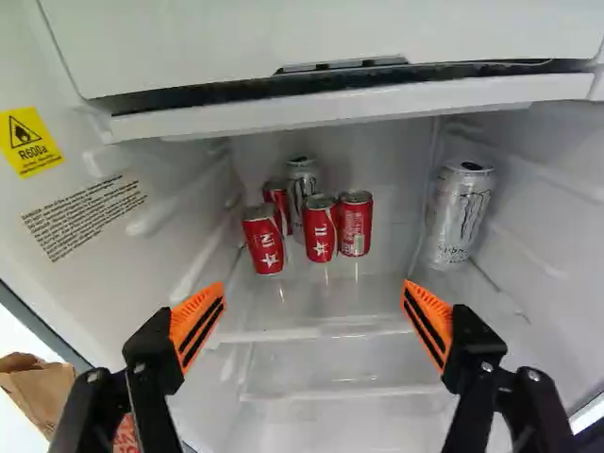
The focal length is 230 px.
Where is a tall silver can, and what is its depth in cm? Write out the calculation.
Position in the image: (458, 202)
Edge pixels: (436, 268), (472, 159)
Size in the image = √((472 - 436)² + (268 - 159)²) = 115 px
True size ≈ 15.6 cm
Distance from the camera = focal length · true size / size in the image = 230 · 15.6 / 115 = 31.2 cm
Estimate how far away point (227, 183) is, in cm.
37.7
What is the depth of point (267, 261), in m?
0.34
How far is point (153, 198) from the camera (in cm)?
21.1
